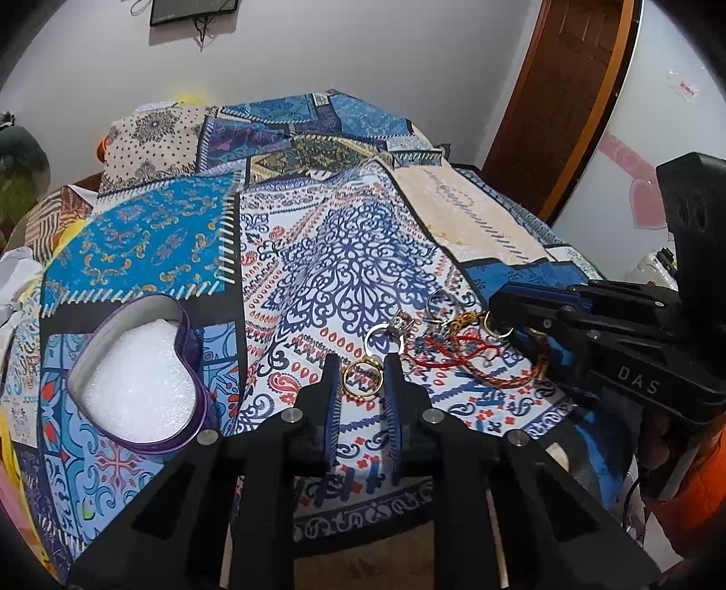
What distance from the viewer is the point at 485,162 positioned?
197.5 centimetres

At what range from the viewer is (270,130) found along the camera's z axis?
551 millimetres

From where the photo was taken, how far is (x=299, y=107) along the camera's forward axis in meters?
0.645

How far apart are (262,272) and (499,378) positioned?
0.186 m

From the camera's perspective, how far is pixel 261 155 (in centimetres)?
38.7

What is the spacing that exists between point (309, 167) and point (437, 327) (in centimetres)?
32.9

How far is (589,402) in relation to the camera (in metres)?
0.103

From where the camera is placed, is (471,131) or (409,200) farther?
(471,131)

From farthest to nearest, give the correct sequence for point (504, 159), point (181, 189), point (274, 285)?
point (504, 159) → point (181, 189) → point (274, 285)

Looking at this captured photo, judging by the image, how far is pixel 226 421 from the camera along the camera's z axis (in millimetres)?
134

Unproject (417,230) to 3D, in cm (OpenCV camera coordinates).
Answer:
(4.6, -5.3, 23.1)

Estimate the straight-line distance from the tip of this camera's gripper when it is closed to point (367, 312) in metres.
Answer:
0.036

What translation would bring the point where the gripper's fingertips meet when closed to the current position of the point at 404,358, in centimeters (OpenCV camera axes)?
(2.1, 0.0, 1.1)

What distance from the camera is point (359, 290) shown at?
0.542ft

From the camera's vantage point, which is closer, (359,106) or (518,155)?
(359,106)

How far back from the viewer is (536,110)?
1355mm

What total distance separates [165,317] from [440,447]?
0.173 metres

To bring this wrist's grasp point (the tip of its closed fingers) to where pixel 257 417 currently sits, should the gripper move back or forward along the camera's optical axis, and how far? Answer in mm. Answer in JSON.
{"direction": "back", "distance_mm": 19}

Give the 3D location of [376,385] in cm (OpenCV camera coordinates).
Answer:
(0.6, 4.5, 13.0)

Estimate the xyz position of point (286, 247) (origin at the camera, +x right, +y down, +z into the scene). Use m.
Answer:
(-0.066, -0.039, 0.231)

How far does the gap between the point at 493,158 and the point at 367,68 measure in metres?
1.251

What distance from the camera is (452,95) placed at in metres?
1.473

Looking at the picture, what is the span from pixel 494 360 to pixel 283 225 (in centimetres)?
21.4

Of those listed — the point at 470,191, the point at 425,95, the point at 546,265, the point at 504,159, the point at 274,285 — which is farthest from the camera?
the point at 504,159

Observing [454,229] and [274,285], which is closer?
[274,285]

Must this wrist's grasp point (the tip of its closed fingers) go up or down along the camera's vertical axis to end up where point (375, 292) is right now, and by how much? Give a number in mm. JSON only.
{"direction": "up", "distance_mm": 35}

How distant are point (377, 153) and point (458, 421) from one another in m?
0.501
